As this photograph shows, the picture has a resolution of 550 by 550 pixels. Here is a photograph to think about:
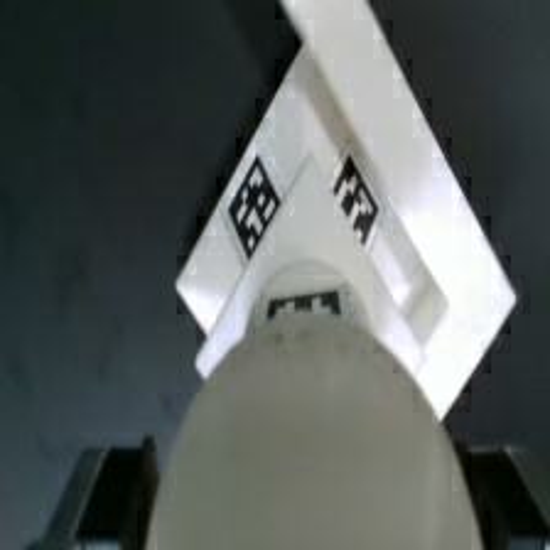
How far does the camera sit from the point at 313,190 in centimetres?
12.6

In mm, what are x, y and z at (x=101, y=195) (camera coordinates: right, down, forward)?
(-86, -21, 189)

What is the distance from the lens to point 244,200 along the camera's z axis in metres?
0.175

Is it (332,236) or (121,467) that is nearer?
(121,467)

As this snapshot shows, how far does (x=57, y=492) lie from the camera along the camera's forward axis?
0.698ft

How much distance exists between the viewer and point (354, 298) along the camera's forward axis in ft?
0.411

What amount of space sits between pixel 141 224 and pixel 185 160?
0.094 ft

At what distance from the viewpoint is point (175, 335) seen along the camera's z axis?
0.199 meters

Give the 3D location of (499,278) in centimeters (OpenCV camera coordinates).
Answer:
(9.3, 0.2, 16.5)

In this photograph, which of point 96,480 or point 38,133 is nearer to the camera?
point 96,480

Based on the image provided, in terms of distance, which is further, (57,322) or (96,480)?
(57,322)

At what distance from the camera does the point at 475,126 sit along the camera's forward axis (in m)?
0.182

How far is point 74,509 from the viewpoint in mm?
78

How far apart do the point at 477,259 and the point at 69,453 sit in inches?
8.23

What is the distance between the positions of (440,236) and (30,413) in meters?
0.210

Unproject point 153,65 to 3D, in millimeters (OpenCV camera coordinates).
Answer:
(-58, -54, 180)

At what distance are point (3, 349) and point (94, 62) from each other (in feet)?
0.323

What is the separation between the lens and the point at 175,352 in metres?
0.200

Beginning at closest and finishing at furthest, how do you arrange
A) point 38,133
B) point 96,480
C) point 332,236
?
point 96,480 < point 332,236 < point 38,133

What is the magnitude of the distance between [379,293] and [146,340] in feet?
0.408

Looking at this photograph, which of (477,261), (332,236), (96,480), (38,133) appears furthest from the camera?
(38,133)

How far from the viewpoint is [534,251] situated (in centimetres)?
19.0
